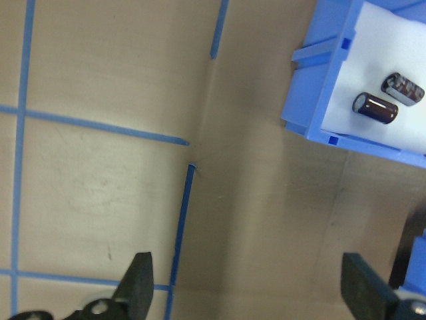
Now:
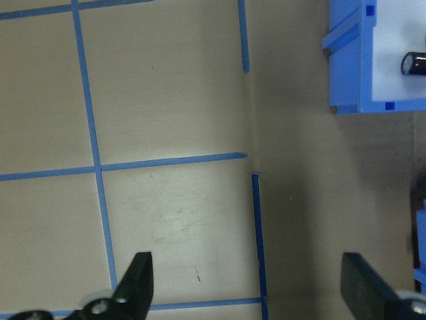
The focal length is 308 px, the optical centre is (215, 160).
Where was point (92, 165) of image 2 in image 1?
[16, 106]
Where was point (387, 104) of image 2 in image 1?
[331, 138]
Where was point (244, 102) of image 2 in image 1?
[201, 90]
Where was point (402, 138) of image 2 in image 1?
[334, 167]
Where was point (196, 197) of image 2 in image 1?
[126, 173]
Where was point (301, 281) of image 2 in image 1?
[209, 275]
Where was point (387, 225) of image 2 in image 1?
[299, 241]
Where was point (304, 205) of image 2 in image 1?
[231, 206]
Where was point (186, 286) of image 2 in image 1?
[92, 259]
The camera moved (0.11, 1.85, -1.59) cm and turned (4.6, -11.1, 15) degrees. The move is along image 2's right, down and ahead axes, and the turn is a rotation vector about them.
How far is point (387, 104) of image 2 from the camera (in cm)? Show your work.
Match in image 1: (331, 138)
Lens distortion: small
Corrected for the turn = (331, 138) rotated by (-4.6, 11.1, -15) degrees = (396, 121)
Disparity in y = 121 − 104 = 17 px
Pixels from centre = 121 − 160 = -39 px
Depth = (focal length × move down − pixels from centre × move ahead) ÷ disparity = (308 × 1.85 − (-39) × (-1.59)) ÷ 17 = (569.8 − 62.01) ÷ 17 = 507.79 ÷ 17 = 29.9 cm
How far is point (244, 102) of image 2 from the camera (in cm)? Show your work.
Match in image 1: (201, 90)
Lens distortion: small
Corrected for the turn = (201, 90) rotated by (-4.6, 11.1, -15) degrees = (246, 113)
Disparity in y = 113 − 102 = 11 px
Pixels from centre = 113 − 160 = -47 px
Depth = (focal length × move down − pixels from centre × move ahead) ÷ disparity = (308 × 1.85 − (-47) × (-1.59)) ÷ 11 = (569.8 − 74.73) ÷ 11 = 495.07 ÷ 11 = 45.0 cm
